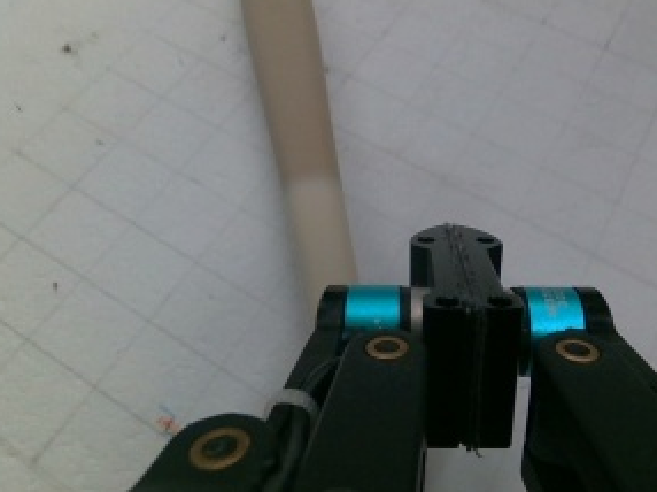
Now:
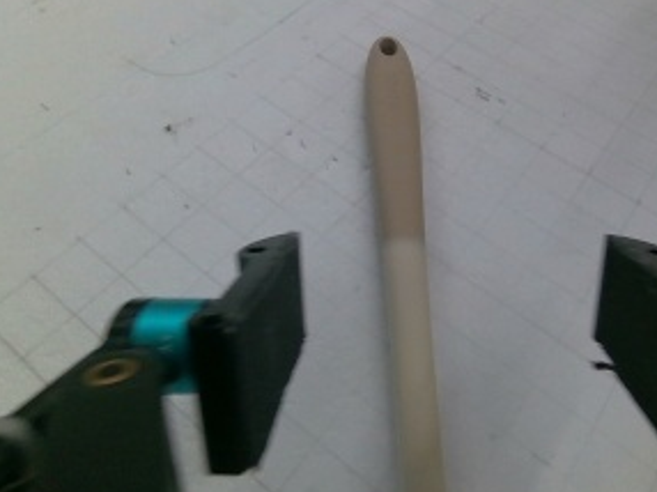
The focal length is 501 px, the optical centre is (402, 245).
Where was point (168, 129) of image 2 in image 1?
[67, 50]
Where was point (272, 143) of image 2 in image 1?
[202, 53]
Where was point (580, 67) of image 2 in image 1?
out of view
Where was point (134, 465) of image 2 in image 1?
on the gripper
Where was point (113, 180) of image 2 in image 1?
[1, 120]
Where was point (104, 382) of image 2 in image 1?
on the gripper
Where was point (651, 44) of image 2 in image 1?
out of view
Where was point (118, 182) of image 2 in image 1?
[7, 122]
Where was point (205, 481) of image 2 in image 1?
hidden
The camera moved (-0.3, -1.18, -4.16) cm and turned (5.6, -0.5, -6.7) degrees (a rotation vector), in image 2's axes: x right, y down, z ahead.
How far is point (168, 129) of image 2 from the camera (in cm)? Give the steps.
In image 1: (67, 50)
Lens distortion: small
Corrected for the turn = (67, 50) rotated by (-5.6, 0.5, 6.7) degrees = (106, 70)
Disparity in x = 106 − 168 = -62 px
Pixels from centre = 106 − 402 = -296 px
Depth = (focal length × move right − pixels from centre × move ahead) / disparity = (501 × (-0.3) − (-296) × (-4.16)) / (-62) = (-150.3 − 1231.36) / (-62) = -1381.66 / (-62) = 22.3 cm
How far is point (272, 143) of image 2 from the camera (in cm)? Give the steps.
In image 1: (202, 53)
Lens distortion: small
Corrected for the turn = (202, 53) rotated by (-5.6, 0.5, 6.7) degrees = (234, 87)
Disparity in y = 87 − 143 = -56 px
Pixels from centre = 87 − 245 = -158 px
Depth = (focal length × move down − pixels from centre × move ahead) / disparity = (501 × (-1.18) − (-158) × (-4.16)) / (-56) = (-591.18 − 657.28) / (-56) = -1248.46 / (-56) = 22.3 cm
